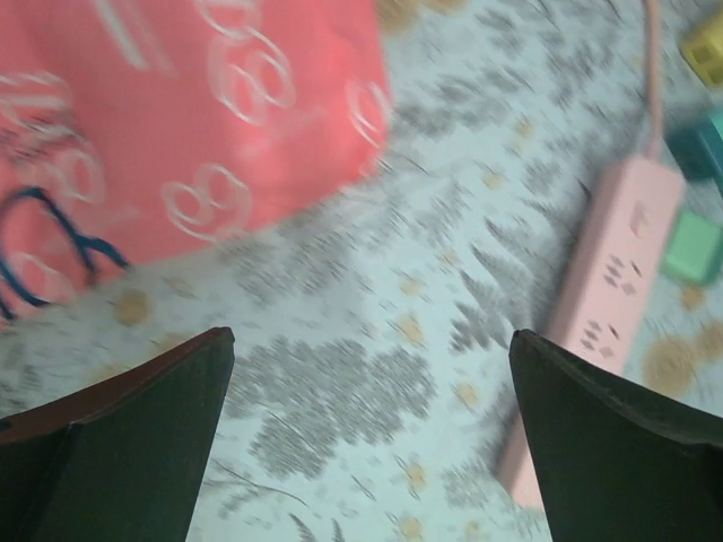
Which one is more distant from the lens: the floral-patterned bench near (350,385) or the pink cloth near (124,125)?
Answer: the floral-patterned bench
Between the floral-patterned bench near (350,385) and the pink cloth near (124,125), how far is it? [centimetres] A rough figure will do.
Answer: 19 cm
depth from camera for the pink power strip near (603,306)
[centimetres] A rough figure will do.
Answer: 29 cm
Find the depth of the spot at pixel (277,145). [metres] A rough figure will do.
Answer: 0.24 m
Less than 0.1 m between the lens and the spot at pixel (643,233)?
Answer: no
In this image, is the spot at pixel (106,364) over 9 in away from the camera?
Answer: yes
